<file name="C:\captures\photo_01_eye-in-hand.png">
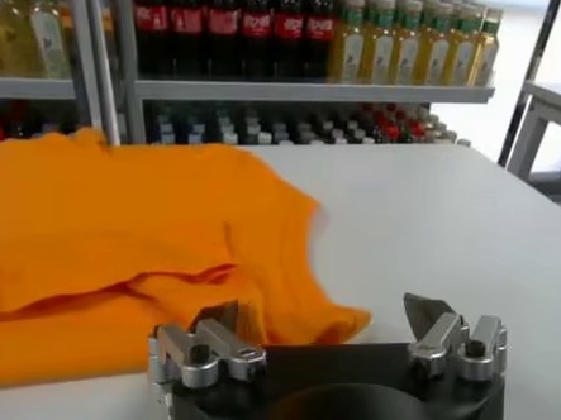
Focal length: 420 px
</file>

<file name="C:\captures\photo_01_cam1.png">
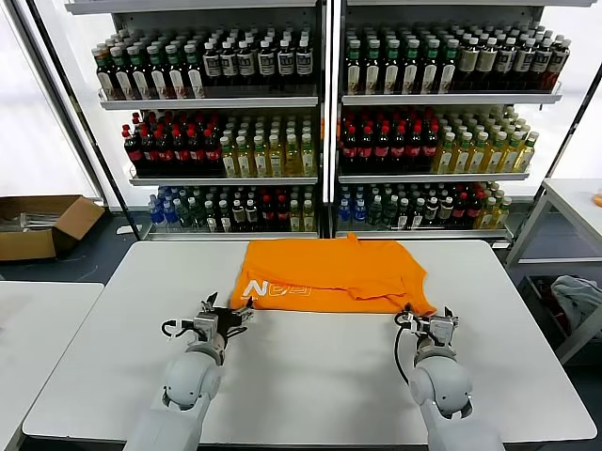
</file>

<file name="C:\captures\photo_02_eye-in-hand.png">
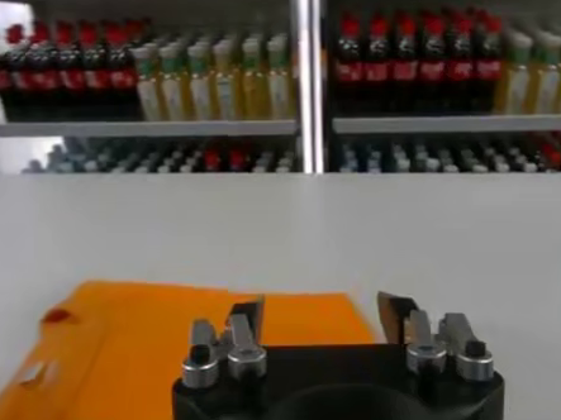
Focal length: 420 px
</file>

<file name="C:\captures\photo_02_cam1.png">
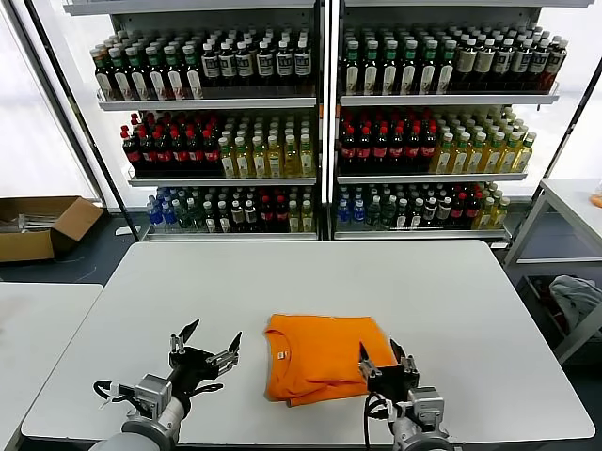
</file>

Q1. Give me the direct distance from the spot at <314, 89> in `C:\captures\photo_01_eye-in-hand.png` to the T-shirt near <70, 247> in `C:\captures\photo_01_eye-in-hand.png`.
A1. About 768 mm apart.

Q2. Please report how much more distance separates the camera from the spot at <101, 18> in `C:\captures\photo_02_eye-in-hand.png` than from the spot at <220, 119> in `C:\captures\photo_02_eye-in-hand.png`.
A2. About 227 mm further away.

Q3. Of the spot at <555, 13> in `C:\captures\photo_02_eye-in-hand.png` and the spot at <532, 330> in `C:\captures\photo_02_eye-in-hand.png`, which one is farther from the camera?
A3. I think the spot at <555, 13> in `C:\captures\photo_02_eye-in-hand.png`.

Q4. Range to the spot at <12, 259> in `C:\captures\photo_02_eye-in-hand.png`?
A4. Depth: 499 mm.

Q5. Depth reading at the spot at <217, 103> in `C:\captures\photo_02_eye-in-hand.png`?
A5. Around 1173 mm.

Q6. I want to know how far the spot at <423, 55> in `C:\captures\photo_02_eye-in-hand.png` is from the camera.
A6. Around 1047 mm.

